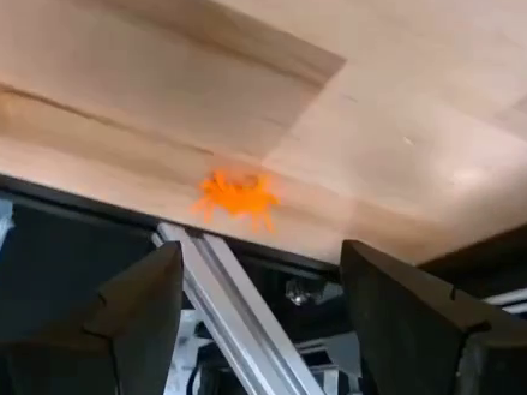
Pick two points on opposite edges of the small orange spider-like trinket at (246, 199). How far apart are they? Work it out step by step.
Real size ≈ 2.4 cm
Endpoints: (203, 192), (273, 204)
Size in pixels = √((273 - 203)² + (204 - 192)²) = 71 px
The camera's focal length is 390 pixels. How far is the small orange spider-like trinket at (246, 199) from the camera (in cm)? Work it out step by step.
Distance from the camera = focal length × real size / size in pixels = 390 × 2.4 / 71 = 13.2 cm
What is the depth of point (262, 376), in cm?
14.1
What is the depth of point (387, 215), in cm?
12.7
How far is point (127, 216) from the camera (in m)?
0.153
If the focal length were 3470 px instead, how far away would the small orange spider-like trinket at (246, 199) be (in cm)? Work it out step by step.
Distance from the camera = focal length × real size / size in pixels = 3470 × 2.4 / 71 = 117.3 cm
